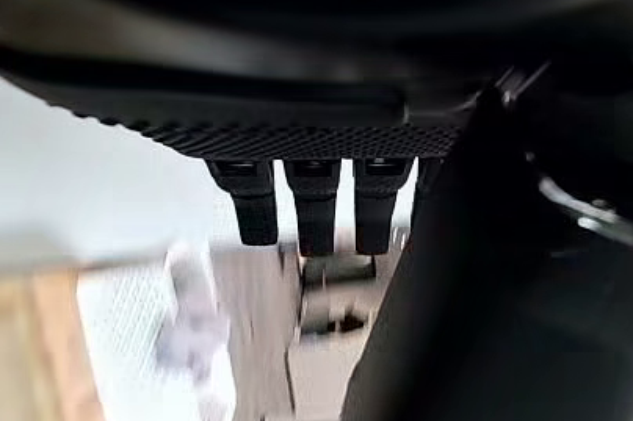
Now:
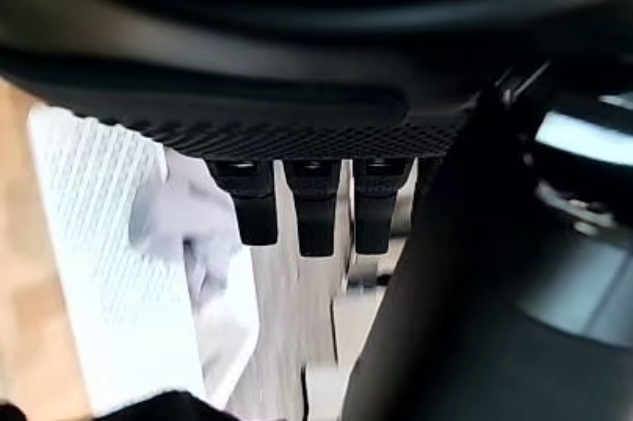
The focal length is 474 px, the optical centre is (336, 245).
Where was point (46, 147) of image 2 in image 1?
[89, 302]
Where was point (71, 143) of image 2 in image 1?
[107, 298]
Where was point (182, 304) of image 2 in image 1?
[188, 394]
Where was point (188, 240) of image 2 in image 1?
[191, 354]
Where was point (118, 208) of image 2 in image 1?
[143, 338]
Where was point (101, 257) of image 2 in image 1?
[126, 372]
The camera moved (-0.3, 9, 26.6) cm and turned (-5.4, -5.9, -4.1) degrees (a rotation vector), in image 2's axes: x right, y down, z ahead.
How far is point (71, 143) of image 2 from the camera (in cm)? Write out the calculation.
Same point in image 1: (107, 298)
Lens distortion: small
Without the rotation = (107, 298) rotated by (5.4, 5.9, 4.1) degrees = (164, 238)
Disparity in y = 238 - 143 = 95 px
Pixels from centre = 238 - 245 = -7 px
Depth = (focal length × move down - pixels from centre × move ahead) / disparity = (474 × 9 - (-7) × 26.6) / 95 = (4266 - (-186.2)) / 95 = 4452.2 / 95 = 46.9 cm
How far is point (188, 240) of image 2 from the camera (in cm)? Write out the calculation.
Same point in image 1: (191, 354)
Lens distortion: small
Without the rotation = (191, 354) rotated by (5.4, 5.9, 4.1) degrees = (239, 297)
Disparity in y = 297 - 240 = 57 px
Pixels from centre = 297 - 245 = 52 px
Depth = (focal length × move down - pixels from centre × move ahead) / disparity = (474 × 9 - 52 × 26.6) / 57 = (4266 - 1383.2) / 57 = 2882.8 / 57 = 50.6 cm
